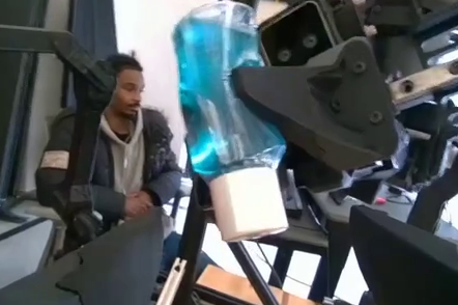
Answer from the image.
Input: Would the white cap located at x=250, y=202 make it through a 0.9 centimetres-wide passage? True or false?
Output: false
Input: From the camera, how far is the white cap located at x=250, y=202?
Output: roughly 3.9 inches
